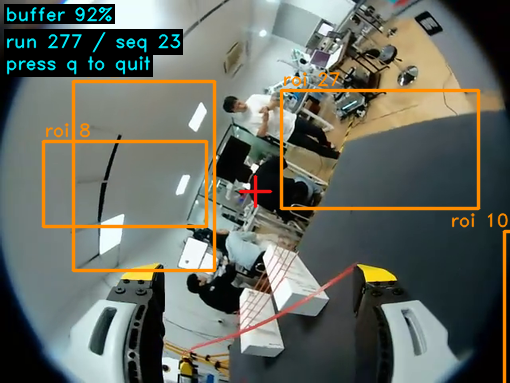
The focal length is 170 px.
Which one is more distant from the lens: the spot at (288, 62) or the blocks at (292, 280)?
spot at (288, 62)
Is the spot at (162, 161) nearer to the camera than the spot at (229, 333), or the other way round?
spot at (229, 333)
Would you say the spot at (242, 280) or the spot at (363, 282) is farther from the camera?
spot at (242, 280)
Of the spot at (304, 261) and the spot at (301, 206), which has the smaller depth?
spot at (304, 261)
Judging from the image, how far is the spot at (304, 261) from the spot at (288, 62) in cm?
294
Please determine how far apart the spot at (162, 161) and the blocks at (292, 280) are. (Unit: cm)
329
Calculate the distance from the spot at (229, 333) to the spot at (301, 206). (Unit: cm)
257
